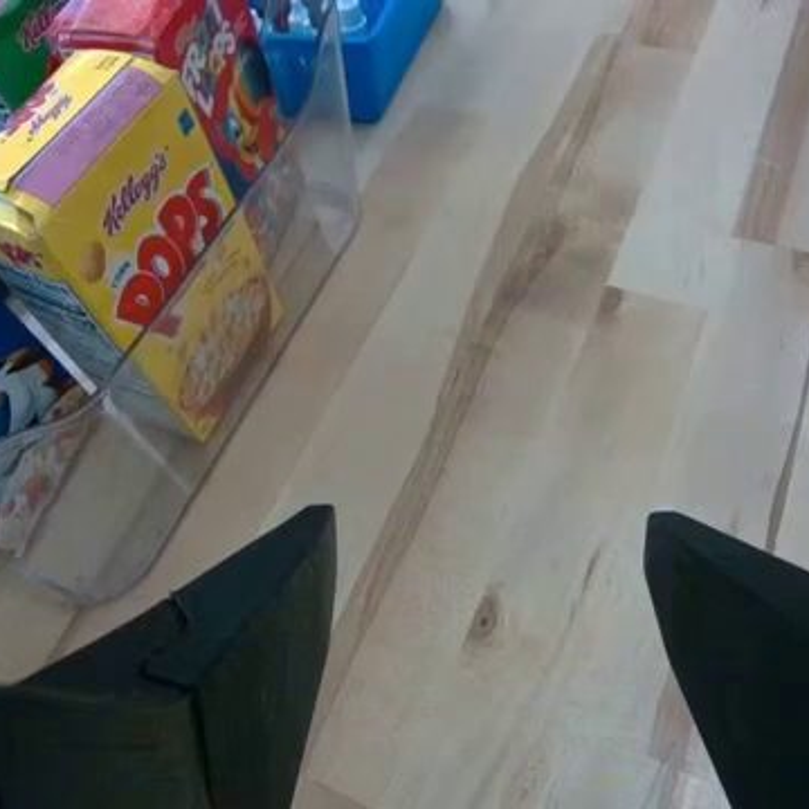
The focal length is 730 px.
What's your best estimate of how long the yellow box @ <88, 201> is? Tell me briefly.

I'd guess 12.1 cm.

Can the hand, opened 20 cm, get around the yellow box @ <88, 201>? (yes/no)

yes

Where along the depth axis is the yellow box @ <88, 201>, counting from the camera? Tell me briefly.

Roughly 20.7 cm from the viewpoint.

